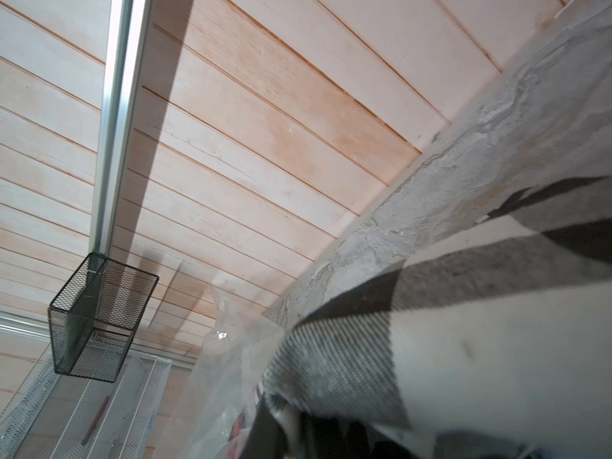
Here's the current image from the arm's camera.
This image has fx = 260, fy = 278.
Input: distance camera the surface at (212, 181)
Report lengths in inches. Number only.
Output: 16.7
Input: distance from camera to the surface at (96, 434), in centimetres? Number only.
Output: 62.4
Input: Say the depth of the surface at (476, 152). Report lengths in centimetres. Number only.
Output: 29.7
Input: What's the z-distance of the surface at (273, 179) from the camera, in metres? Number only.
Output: 0.417
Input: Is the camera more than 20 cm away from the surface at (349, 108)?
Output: yes
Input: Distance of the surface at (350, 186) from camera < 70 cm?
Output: yes
